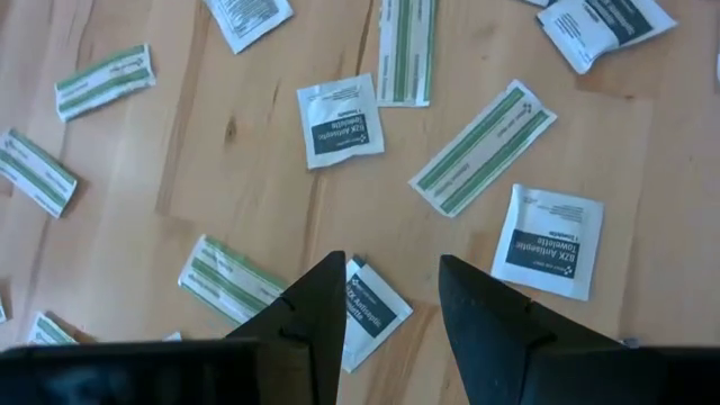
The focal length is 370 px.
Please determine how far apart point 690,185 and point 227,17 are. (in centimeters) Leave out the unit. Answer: 31.1
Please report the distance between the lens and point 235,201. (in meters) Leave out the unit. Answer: 0.249
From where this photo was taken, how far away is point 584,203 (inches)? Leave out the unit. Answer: 8.1
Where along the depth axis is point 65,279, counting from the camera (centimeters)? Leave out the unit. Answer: 27.1
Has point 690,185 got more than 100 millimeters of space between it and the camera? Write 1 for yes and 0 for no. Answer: 1
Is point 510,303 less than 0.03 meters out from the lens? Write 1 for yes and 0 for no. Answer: 0
